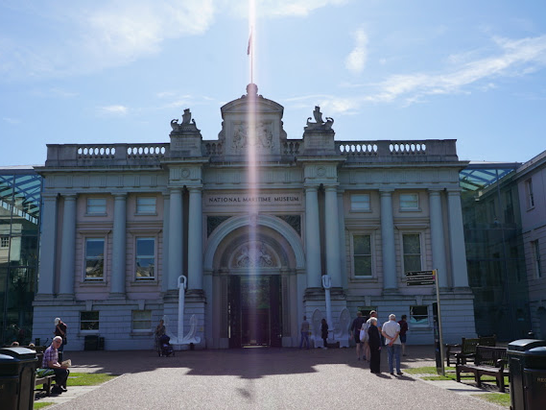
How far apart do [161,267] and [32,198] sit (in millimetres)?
10029

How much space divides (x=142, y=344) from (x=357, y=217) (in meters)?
13.4

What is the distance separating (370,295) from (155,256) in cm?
1184

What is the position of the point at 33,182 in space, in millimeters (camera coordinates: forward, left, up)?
(35811, 14594, 1343)

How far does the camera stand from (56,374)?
13.8m

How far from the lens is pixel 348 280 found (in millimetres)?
32098

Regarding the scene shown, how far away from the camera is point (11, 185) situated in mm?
35697

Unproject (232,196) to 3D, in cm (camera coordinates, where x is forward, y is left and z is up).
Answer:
(3228, 220, 47)

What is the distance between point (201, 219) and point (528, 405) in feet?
76.9

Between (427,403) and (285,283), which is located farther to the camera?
(285,283)

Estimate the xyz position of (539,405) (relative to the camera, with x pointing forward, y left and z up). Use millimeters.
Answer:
(9040, -4043, -3040)

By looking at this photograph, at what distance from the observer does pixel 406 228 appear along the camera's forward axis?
32.9 meters

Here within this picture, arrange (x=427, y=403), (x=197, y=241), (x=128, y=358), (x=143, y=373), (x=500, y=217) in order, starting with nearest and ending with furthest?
(x=427, y=403) < (x=143, y=373) < (x=128, y=358) < (x=197, y=241) < (x=500, y=217)

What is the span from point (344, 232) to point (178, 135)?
34.3 ft

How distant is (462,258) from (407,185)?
4.91 m

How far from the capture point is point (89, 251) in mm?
32442

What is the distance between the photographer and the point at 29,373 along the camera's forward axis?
9806 mm

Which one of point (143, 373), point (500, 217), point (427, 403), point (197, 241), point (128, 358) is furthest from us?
point (500, 217)

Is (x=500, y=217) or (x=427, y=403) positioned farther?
(x=500, y=217)

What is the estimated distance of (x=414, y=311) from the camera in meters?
32.0

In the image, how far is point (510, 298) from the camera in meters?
36.2

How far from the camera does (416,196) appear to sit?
3341cm
